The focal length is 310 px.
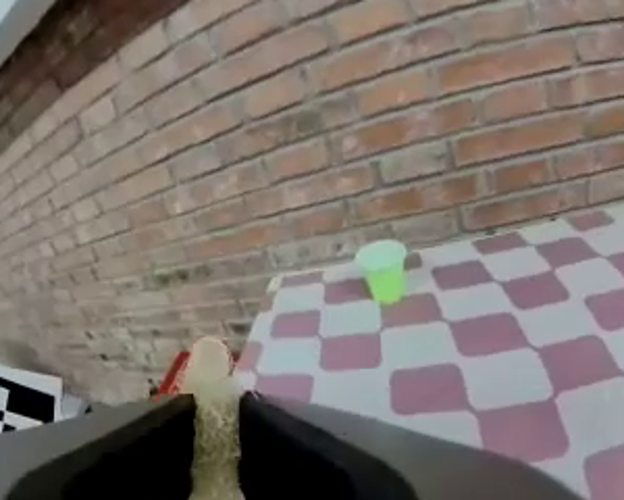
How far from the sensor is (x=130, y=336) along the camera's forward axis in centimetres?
90.5

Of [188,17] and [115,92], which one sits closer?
[188,17]

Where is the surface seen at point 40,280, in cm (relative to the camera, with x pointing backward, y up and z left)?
(-85.4, -12.1, 96.4)

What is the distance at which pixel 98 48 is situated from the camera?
46.1 centimetres

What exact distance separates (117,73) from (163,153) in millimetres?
191

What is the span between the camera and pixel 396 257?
483 mm

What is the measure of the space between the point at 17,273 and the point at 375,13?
139.4 centimetres

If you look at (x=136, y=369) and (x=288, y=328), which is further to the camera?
(x=136, y=369)

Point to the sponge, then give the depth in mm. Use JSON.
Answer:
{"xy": [209, 369], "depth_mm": 111}

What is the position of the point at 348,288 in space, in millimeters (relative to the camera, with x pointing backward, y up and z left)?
(-572, -68, -65)

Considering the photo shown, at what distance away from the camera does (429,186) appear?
555 millimetres

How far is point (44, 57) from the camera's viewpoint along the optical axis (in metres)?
0.46

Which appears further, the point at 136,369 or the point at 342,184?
the point at 136,369

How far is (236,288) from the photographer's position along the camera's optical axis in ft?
2.37

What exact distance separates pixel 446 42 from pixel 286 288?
0.51m

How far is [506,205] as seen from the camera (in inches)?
21.82

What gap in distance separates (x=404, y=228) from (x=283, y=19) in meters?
0.41

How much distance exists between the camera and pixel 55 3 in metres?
0.40
